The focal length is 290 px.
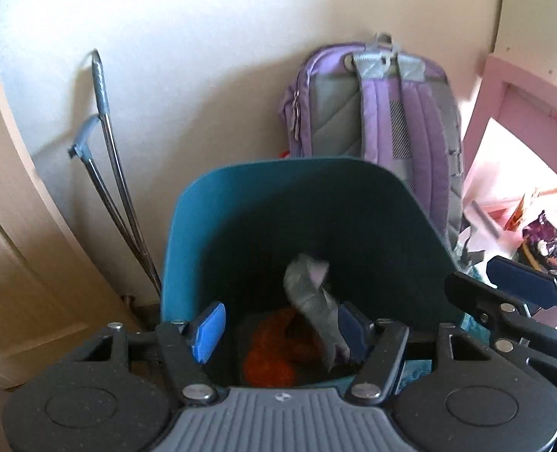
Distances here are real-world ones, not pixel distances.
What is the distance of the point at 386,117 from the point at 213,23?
31.3cm

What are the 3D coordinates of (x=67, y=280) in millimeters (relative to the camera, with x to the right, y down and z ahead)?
(-476, 117, 512)

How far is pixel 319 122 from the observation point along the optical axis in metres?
0.418

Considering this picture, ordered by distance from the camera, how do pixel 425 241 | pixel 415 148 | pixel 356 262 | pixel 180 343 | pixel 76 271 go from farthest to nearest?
pixel 76 271 > pixel 415 148 > pixel 356 262 > pixel 425 241 > pixel 180 343

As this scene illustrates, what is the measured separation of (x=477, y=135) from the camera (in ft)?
1.799

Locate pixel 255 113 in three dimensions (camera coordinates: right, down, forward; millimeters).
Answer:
(-43, -206, 496)

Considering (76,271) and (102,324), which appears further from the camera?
(102,324)

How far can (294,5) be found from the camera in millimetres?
365

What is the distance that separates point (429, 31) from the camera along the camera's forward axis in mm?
416

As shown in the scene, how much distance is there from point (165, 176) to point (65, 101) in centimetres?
26.2

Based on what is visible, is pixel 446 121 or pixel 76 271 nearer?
pixel 446 121

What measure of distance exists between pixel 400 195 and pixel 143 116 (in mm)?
433

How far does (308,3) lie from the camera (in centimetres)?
36.6

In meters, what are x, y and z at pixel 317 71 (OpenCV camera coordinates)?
(0.060, -0.241, 0.397)

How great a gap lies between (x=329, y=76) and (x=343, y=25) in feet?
0.401

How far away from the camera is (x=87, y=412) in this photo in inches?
1.67

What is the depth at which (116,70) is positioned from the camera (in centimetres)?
37.0

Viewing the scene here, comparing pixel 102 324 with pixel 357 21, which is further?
pixel 102 324

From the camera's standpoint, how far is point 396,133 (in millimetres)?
419

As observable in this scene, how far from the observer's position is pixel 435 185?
0.430 metres

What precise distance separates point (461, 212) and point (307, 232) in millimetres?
346

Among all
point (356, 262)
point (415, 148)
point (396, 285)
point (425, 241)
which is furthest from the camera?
point (415, 148)

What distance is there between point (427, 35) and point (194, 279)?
599 millimetres
